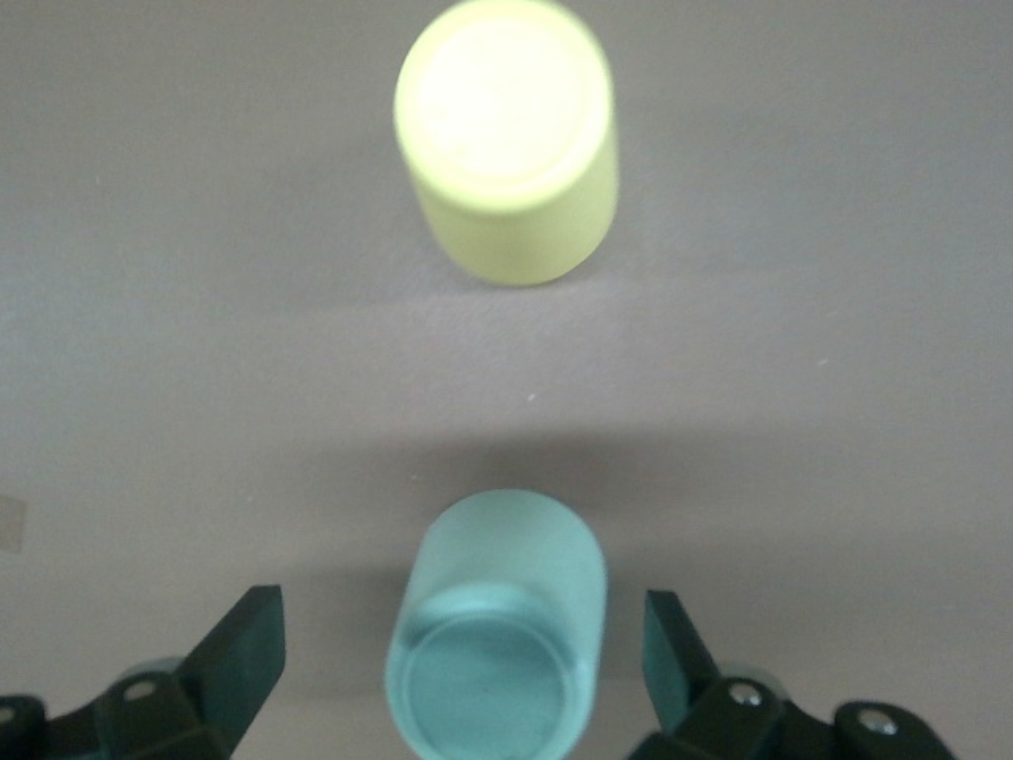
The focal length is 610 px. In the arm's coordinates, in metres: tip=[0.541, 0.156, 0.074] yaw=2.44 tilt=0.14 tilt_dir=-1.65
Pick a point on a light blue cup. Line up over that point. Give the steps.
Light blue cup: at (494, 653)
Spot straight below the gripper: (470, 605)
Error right in the image ~ 0.007 m
Error up in the image ~ -0.008 m
Image right, in the arm's axes = (cos(yaw), sin(yaw)) = (cos(2.44), sin(2.44)) = (-0.764, 0.645)
Image up, in the arm's axes = (-sin(yaw), cos(yaw)) = (-0.645, -0.764)
Move = error right * image right + error up * image up = 0.007 * (-0.764, 0.645) + (-0.008) * (-0.645, -0.764) = (0.000, 0.011) m
Target = tip + move = (0.541, 0.156) + (0.000, 0.011) = (0.541, 0.167) m
Length of the move = sqrt(0.000**2 + 0.011**2) = 0.011 m
Lined up to begin with (within 0.02 m)? 0.011 < 0.02, so yes
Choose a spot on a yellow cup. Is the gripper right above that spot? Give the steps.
Yellow cup: at (504, 127)
Spot straight below the gripper: (470, 605)
Error right in the image ~ 0.010 m
Error up in the image ~ 0.124 m
Image right, in the arm's axes = (cos(yaw), sin(yaw)) = (cos(2.44), sin(2.44)) = (-0.764, 0.645)
Image up, in the arm's axes = (-sin(yaw), cos(yaw)) = (-0.645, -0.764)
Move = error right * image right + error up * image up = 0.010 * (-0.764, 0.645) + 0.124 * (-0.645, -0.764) = (-0.088, -0.088) m
Target = tip + move = (0.541, 0.156) + (-0.088, -0.088) = (0.453, 0.068) m
Length of the move = sqrt((-0.088)**2 + (-0.088)**2) = 0.124 m
Lined up (within 0.02 m)? 0.124 >= 0.02, so no
